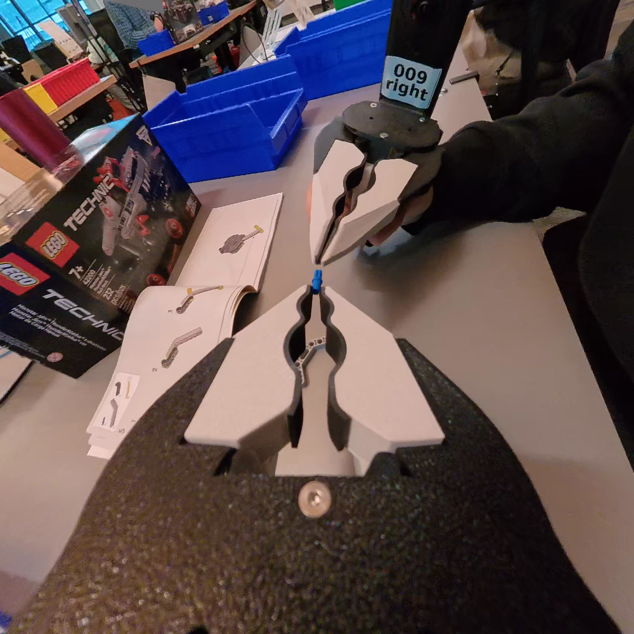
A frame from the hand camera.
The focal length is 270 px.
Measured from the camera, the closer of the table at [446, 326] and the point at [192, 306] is the table at [446, 326].
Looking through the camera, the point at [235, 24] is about 3.000 m away.
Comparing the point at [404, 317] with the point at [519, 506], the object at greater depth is the point at [404, 317].
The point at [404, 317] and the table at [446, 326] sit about 0.035 m from each other.
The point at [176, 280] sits 0.363 m from the camera.
